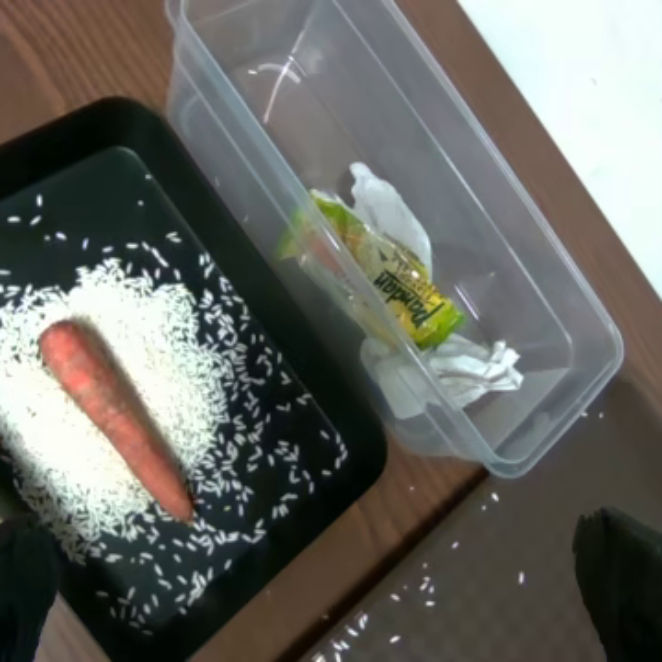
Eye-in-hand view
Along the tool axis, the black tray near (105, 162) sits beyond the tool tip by 30.7 centimetres.
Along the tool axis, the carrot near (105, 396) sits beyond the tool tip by 19.9 centimetres.
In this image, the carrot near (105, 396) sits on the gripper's left.
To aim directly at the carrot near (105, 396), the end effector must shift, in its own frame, down.
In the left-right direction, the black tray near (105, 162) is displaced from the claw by 12.8 centimetres left.
